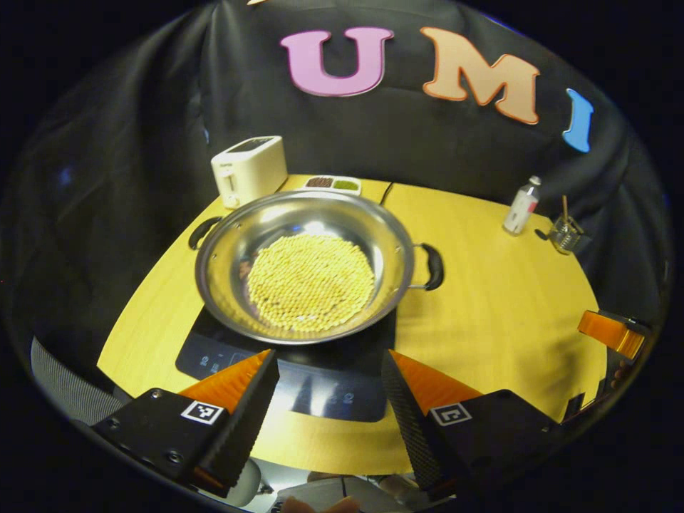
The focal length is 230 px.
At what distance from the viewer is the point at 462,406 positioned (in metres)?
0.065

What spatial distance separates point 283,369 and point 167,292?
0.994ft

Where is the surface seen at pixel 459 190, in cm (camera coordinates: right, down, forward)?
(37.1, -23.7, 62.6)

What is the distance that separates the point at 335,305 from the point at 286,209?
195 millimetres

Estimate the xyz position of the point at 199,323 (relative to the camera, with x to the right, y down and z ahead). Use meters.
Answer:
(-0.217, 0.116, 0.287)

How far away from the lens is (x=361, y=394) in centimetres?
22.7

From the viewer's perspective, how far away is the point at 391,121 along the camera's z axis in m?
0.520

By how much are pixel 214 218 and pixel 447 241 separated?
46.6 cm

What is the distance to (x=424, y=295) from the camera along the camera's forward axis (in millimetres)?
367

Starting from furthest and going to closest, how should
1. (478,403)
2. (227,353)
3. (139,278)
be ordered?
(139,278) → (227,353) → (478,403)

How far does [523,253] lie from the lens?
0.455m

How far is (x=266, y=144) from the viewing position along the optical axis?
0.510 m

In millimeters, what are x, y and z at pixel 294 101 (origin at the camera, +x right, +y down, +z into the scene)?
(-132, -525, 518)

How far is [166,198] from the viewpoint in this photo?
557mm

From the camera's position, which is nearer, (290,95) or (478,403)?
(478,403)

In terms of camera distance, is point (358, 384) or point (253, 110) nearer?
point (358, 384)

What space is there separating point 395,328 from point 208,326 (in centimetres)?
27.6

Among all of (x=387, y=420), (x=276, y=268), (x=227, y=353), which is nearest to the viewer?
(x=387, y=420)

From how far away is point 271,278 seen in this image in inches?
13.02

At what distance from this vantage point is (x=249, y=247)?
0.348 meters

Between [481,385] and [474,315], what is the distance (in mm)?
137

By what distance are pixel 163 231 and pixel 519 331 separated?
0.986m

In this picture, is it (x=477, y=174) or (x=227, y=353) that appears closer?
(x=227, y=353)
